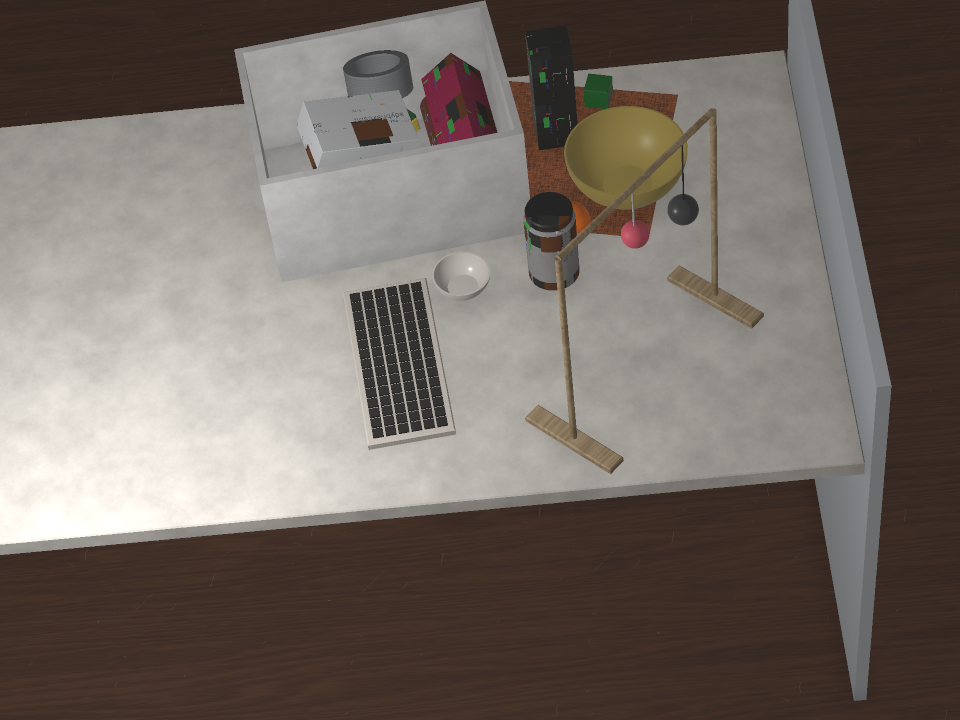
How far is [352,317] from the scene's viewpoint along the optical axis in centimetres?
369.4

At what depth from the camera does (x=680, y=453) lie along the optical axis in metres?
3.500

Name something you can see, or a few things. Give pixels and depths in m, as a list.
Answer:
- ball (683,209): 3.420 m
- box (355,128): 3.633 m

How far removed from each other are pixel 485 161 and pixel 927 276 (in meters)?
1.193

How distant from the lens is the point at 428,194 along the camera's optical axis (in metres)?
3.681

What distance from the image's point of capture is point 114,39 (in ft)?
16.697

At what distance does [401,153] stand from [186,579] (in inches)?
39.05

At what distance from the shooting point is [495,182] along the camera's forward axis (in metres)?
3.690

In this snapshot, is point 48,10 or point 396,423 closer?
point 396,423

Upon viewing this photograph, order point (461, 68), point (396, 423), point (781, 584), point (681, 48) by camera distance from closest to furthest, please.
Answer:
point (396, 423)
point (461, 68)
point (781, 584)
point (681, 48)

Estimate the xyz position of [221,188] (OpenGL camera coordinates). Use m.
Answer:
(-0.416, 0.276, -3.906)

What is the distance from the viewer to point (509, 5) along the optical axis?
5055 millimetres

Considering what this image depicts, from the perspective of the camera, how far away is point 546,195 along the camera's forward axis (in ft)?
11.930

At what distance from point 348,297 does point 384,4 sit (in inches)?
59.65

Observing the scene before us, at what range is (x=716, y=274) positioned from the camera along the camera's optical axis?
3.625 meters

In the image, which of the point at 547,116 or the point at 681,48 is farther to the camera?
the point at 681,48

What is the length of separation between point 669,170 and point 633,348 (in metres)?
0.347

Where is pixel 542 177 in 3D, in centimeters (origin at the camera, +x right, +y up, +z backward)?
(9.9, 29.0, -386.2)
